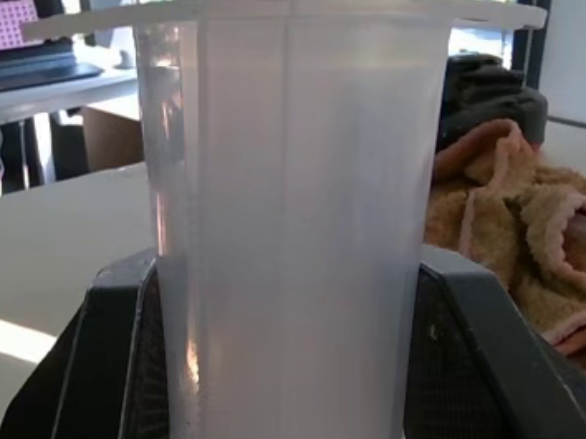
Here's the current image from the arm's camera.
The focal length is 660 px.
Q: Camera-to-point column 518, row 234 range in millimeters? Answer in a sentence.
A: Its depth is about 413 millimetres.
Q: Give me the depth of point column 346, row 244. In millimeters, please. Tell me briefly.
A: Approximately 77 millimetres.
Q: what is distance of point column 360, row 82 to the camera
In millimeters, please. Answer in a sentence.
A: It's roughly 72 millimetres from the lens.
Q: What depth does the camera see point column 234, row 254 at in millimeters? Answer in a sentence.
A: It's 76 millimetres away.
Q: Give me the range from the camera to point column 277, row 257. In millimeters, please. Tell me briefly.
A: 76 millimetres from the camera.
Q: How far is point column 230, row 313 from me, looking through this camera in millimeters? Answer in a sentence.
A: The camera is 78 millimetres from point column 230, row 313.
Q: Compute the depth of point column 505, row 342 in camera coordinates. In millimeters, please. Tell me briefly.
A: 71 millimetres or so.
